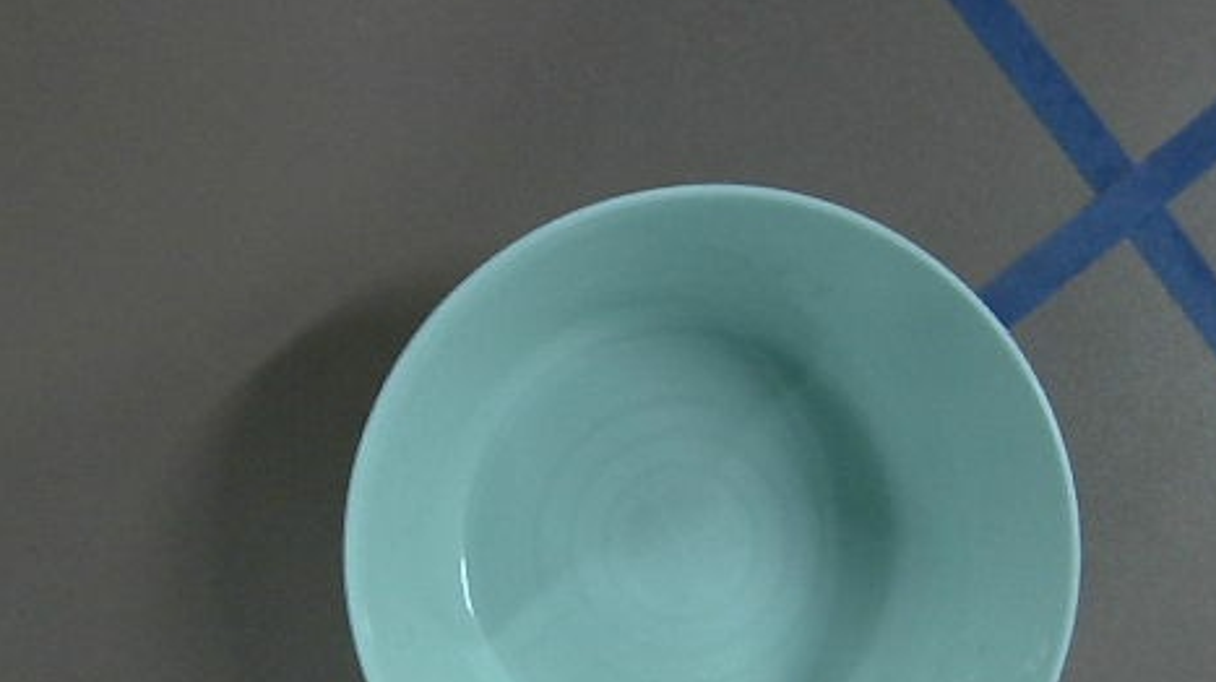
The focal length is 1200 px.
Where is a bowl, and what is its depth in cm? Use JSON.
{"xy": [714, 495], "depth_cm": 23.4}
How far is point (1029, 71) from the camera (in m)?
0.242
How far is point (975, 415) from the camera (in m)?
0.208
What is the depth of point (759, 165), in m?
0.239
